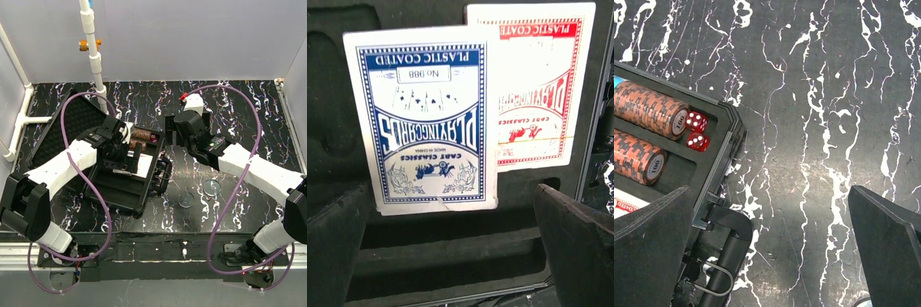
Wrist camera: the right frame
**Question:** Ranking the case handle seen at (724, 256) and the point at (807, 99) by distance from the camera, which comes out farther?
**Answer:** The point at (807, 99)

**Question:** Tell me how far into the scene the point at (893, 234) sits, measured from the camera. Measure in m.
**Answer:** About 0.093 m

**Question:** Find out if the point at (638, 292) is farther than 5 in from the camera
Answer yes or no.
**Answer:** No

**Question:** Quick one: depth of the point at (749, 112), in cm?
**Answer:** About 33.7 cm

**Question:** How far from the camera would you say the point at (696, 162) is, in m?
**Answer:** About 0.277 m

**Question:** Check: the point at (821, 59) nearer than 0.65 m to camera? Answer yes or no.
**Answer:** Yes

